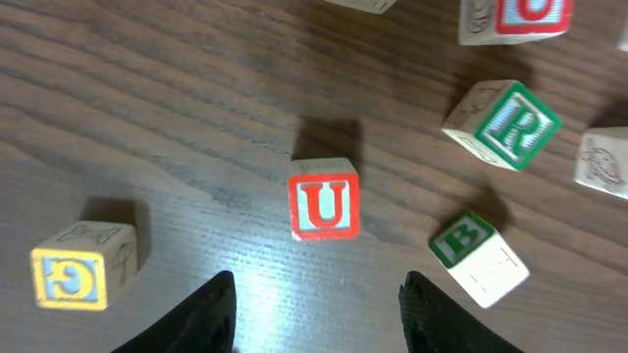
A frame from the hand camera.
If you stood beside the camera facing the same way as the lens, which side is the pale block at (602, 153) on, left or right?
right
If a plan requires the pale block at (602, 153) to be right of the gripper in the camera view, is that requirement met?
yes
